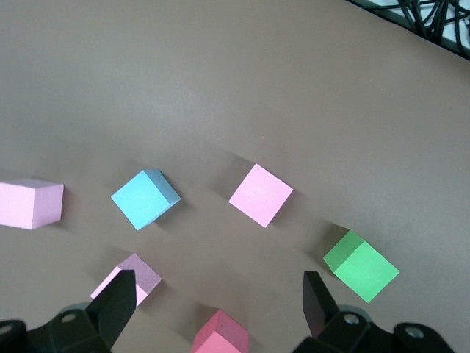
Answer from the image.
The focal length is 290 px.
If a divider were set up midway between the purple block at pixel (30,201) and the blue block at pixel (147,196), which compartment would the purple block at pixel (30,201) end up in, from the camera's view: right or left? left
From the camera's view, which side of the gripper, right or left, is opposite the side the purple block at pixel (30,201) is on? right
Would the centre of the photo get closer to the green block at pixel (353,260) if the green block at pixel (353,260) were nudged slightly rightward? no
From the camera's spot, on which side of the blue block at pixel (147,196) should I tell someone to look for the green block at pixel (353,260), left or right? right
